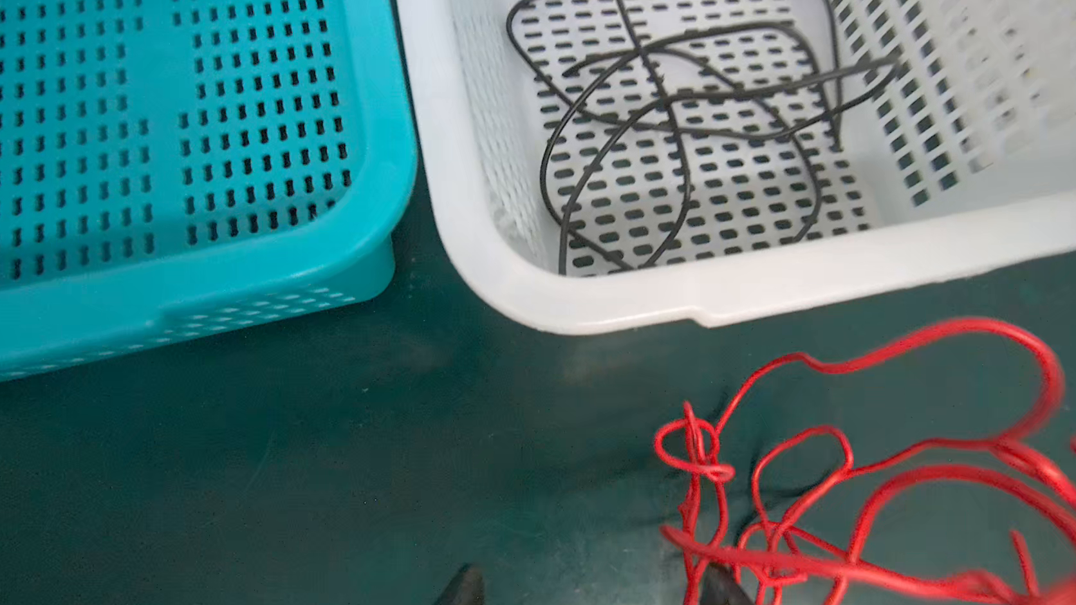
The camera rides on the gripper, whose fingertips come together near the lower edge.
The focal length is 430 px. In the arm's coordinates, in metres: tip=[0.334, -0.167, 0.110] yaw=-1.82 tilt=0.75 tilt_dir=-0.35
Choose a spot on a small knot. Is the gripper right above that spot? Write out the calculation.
Small knot: at (698, 455)
Where the gripper would land: (563, 536)
Offset right in the image ≈ 0.063 m
Offset up in the image ≈ 0.033 m
Image right, in the arm's axes = (cos(yaw), sin(yaw)) = (cos(-1.82), sin(-1.82)) = (-0.247, -0.969)
Image up, in the arm's axes = (-sin(yaw), cos(yaw)) = (0.969, -0.247)
Move = offset right × image right + offset up × image up = 0.063 × (-0.247, -0.969) + 0.033 × (0.969, -0.247) = (0.016, -0.069) m
Goal = tip + move = (0.334, -0.167) + (0.016, -0.069) = (0.350, -0.236) m
Length of the move = √(0.016² + (-0.069)²) = 0.071 m
Lined up (within 0.02 m)? 0.071 ≥ 0.02, so no
